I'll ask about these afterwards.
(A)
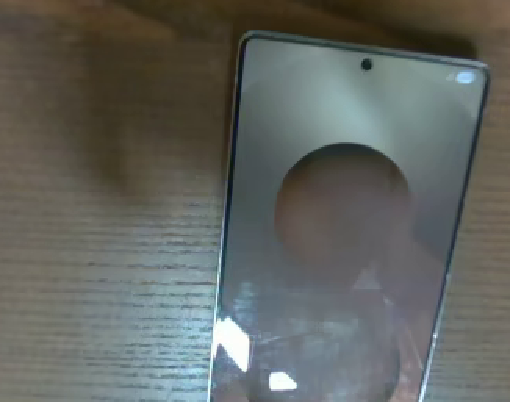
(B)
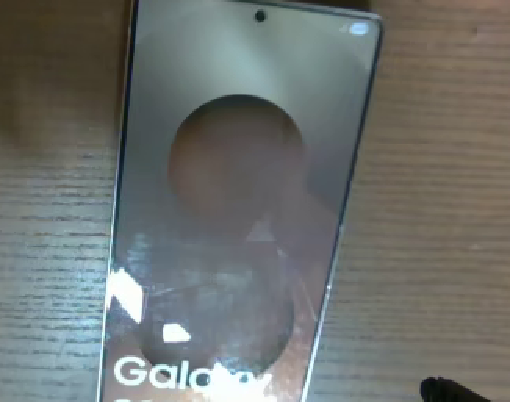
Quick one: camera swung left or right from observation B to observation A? left
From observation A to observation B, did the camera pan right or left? right
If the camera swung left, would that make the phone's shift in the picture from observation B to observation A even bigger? yes
